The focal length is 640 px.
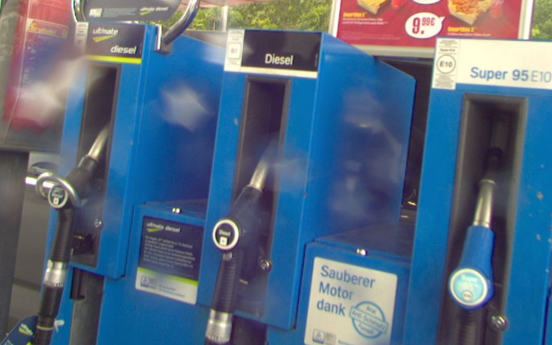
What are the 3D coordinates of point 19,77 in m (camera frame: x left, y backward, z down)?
(0.68, -1.66, -0.24)

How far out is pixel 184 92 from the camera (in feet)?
4.49

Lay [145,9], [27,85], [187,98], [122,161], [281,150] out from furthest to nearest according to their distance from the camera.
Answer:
[122,161], [281,150], [27,85], [187,98], [145,9]

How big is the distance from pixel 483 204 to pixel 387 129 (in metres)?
1.04

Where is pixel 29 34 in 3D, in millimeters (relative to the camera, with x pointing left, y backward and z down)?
(678, -1699, -363)

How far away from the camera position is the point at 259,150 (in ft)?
5.83

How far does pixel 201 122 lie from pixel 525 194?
1.10 meters

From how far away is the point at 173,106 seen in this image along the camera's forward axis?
1317 millimetres

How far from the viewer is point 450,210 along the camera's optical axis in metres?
2.39

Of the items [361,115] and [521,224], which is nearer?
[361,115]

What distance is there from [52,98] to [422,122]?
1000 mm

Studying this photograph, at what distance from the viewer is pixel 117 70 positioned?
4.46ft

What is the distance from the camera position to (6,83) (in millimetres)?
1822

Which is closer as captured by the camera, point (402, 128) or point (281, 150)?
point (402, 128)

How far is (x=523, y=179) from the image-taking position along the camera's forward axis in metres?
2.29

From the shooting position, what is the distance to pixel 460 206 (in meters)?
2.38

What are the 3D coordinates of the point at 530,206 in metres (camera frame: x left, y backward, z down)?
(-0.79, -2.10, 0.10)

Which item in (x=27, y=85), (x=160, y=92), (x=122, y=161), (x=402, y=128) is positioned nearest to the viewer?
(x=160, y=92)

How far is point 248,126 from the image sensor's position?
69.4 inches

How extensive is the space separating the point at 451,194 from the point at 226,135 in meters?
1.06

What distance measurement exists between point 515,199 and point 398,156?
0.89m

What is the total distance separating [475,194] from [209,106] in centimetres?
122

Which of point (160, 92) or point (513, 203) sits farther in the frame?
point (513, 203)
